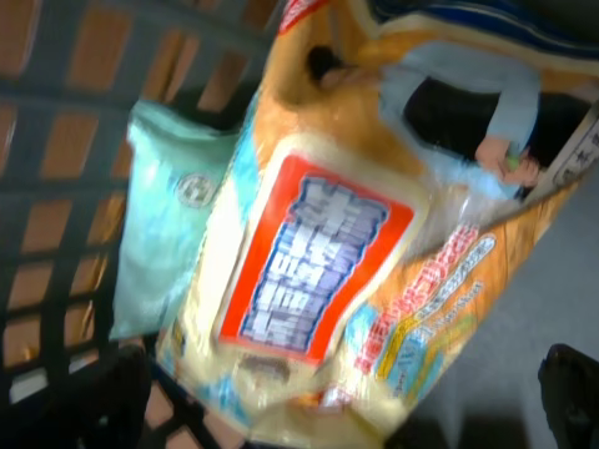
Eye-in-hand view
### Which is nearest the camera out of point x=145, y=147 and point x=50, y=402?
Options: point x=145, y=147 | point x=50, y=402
point x=50, y=402

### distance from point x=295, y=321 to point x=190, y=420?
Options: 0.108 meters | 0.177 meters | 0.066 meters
0.108 meters

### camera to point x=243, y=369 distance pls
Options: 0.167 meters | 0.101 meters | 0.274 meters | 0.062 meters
0.167 meters

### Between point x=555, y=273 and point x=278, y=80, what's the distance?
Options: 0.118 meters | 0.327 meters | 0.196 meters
0.118 meters

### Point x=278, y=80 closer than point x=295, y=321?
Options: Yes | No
Yes

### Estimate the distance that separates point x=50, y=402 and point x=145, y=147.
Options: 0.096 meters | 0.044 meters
0.096 meters

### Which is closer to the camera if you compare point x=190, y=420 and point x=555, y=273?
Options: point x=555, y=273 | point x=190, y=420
point x=555, y=273

